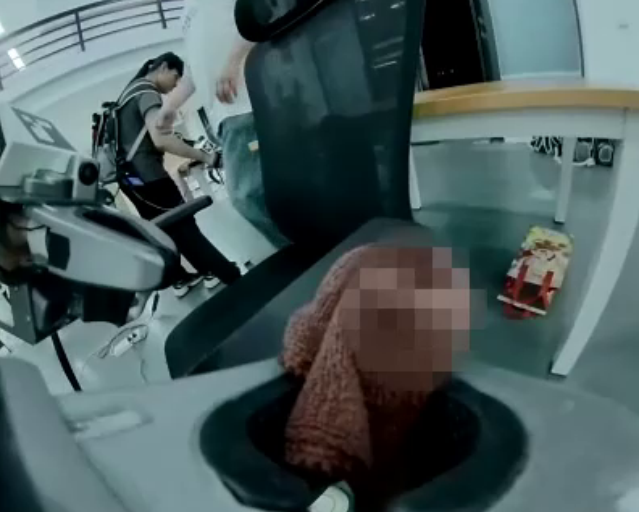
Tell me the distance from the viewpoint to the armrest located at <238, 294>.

63.4 centimeters

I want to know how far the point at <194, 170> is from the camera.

135.8 centimeters

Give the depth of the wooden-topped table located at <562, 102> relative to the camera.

17.4 centimeters

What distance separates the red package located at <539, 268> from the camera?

65.2 centimeters

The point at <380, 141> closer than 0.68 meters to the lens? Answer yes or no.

yes

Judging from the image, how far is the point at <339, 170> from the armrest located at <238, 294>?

40.7 centimeters

